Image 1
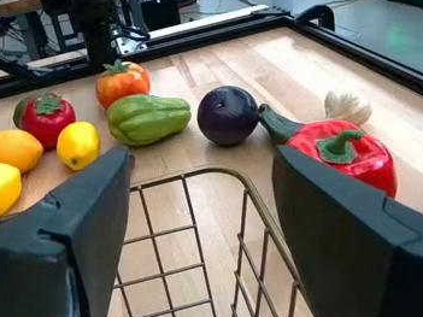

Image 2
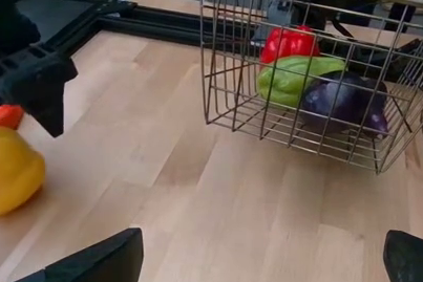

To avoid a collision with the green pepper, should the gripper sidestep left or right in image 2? Left
